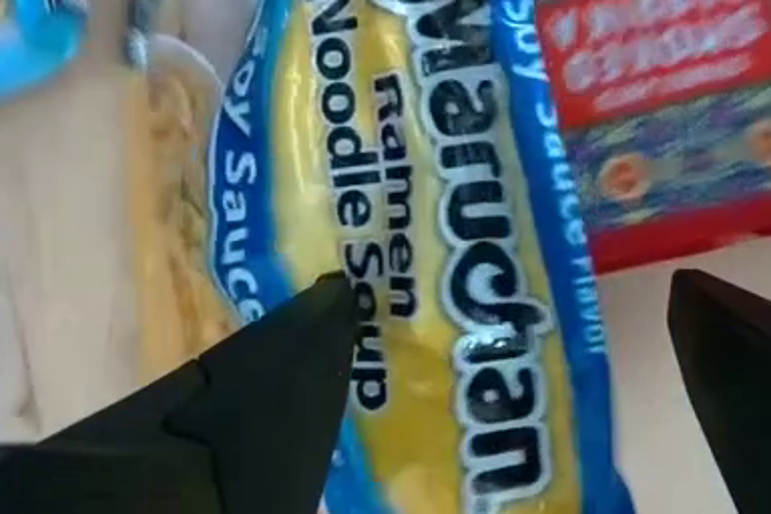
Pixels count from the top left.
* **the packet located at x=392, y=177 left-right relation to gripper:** Left.
